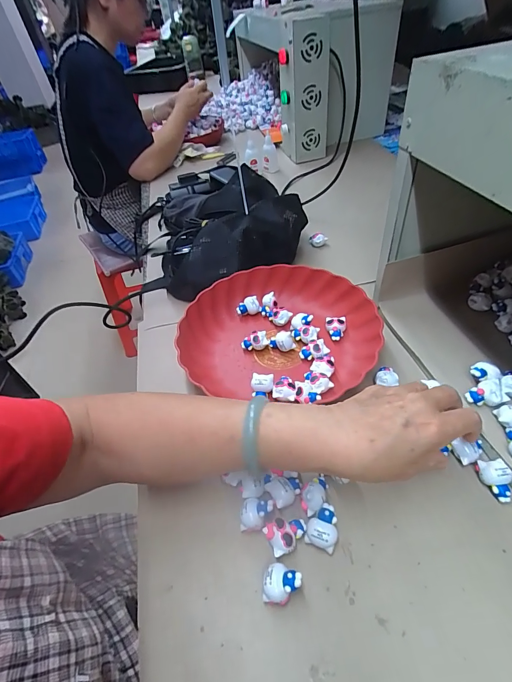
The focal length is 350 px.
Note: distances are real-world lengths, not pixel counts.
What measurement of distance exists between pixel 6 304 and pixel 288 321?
1.95m

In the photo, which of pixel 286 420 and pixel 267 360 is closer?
pixel 286 420

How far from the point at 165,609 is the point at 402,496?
8.81 inches

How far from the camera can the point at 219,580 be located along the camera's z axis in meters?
0.29

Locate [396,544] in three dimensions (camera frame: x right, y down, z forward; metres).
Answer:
(0.119, 0.172, 0.295)

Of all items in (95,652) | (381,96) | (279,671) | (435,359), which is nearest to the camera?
(95,652)

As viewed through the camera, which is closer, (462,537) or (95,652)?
(95,652)

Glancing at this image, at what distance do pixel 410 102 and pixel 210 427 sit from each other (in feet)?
1.13

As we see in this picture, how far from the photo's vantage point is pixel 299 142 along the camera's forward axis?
3.012 ft

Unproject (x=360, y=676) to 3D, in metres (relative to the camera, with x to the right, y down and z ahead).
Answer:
(0.072, 0.232, 0.242)

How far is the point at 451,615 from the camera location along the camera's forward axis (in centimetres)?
26.0

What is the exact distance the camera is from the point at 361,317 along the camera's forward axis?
45.4 cm

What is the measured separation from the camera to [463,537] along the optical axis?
295 mm

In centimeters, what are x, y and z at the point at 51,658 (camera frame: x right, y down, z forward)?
(-11.4, 17.7, 19.4)

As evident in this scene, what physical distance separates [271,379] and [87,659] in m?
0.27

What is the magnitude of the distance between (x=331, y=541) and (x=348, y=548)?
0.02 meters

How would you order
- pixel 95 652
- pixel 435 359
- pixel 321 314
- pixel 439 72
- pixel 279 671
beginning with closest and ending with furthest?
pixel 95 652, pixel 279 671, pixel 439 72, pixel 435 359, pixel 321 314

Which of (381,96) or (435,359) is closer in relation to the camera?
(435,359)

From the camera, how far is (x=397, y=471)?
26.4 centimetres

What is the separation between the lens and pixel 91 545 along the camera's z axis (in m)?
0.37

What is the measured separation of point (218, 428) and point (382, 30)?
1.20m

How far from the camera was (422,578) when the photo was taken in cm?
27.7

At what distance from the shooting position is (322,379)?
39.6cm
